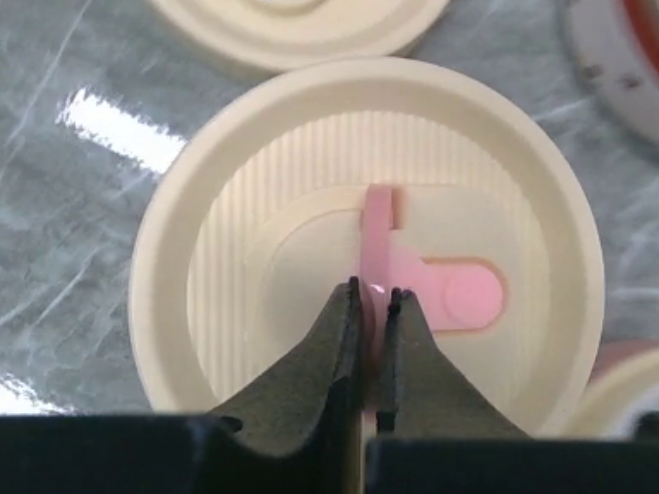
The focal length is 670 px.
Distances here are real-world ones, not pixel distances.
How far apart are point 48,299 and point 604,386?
0.17 m

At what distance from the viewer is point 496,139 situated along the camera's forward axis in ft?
0.54

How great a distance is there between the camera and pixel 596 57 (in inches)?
8.59

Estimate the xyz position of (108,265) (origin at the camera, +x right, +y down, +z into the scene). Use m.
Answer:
(-0.068, 0.005, 0.217)

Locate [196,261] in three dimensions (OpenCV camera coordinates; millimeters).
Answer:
(-31, 3, 165)

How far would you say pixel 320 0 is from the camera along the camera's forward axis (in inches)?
8.30

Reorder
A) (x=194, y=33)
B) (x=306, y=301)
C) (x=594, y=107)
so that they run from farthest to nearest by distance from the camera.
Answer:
(x=594, y=107)
(x=194, y=33)
(x=306, y=301)

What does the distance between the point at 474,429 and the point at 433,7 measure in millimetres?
202

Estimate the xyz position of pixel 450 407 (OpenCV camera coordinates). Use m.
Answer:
(0.015, 0.019, 0.081)

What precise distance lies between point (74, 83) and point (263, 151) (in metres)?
0.09

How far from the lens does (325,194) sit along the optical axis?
161 mm

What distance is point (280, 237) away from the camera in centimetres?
16.2

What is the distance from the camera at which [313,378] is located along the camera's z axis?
0.09 metres

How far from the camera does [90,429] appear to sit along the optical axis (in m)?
0.04

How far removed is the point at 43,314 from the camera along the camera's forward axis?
21.4 cm

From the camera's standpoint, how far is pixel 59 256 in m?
0.21

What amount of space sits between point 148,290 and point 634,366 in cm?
13.7

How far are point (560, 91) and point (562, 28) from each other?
0.080 feet

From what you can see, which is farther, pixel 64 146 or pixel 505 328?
pixel 64 146

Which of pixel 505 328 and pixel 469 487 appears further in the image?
pixel 505 328

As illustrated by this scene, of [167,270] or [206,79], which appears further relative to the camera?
[206,79]

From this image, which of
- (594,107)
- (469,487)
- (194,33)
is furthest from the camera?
(594,107)

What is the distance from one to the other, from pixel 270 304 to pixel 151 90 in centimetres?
9.6
